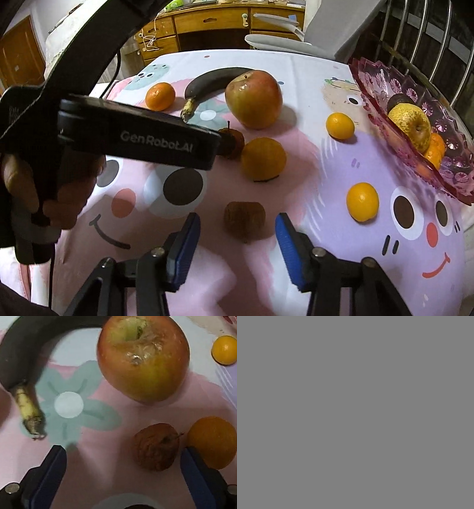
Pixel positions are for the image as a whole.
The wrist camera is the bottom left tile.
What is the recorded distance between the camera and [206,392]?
17.1 cm

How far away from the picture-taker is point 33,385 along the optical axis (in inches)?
5.60

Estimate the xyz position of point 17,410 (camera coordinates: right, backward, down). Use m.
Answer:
(-0.074, -0.133, -0.001)

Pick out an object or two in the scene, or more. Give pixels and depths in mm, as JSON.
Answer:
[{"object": "wrinkled red fruit", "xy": [155, 450], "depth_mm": 117}]

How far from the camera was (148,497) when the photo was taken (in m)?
0.128

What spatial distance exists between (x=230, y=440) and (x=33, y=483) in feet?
0.392

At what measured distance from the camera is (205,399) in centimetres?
16.8

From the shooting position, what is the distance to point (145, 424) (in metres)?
0.148

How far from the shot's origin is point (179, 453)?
0.145 meters

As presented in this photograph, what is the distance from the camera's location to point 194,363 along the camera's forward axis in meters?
0.182

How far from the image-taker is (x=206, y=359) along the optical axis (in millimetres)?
187

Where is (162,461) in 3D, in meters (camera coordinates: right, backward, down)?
(0.027, -0.119, 0.030)

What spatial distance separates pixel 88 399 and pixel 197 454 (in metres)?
0.086

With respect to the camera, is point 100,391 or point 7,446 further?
point 100,391

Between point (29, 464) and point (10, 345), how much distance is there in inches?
3.36

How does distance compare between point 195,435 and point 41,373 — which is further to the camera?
point 41,373

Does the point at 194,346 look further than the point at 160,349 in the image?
Yes

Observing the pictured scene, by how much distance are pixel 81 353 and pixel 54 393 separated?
43 millimetres
